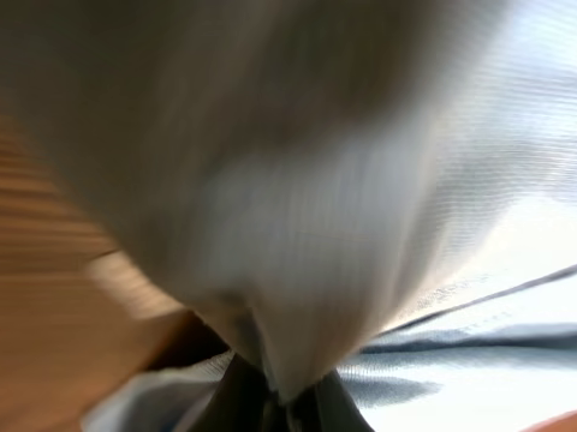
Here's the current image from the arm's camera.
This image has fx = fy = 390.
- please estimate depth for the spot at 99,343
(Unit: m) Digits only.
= 0.109
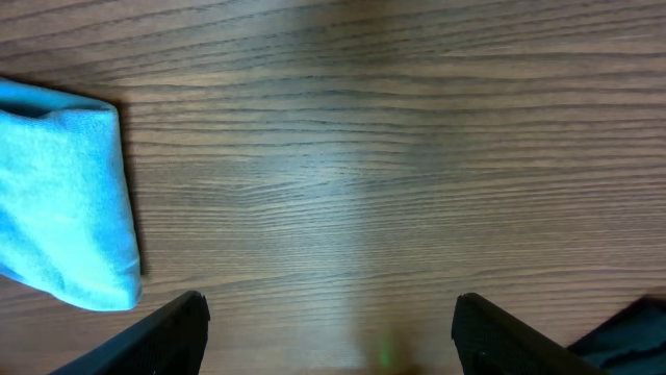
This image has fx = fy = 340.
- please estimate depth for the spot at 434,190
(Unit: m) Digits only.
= 0.214
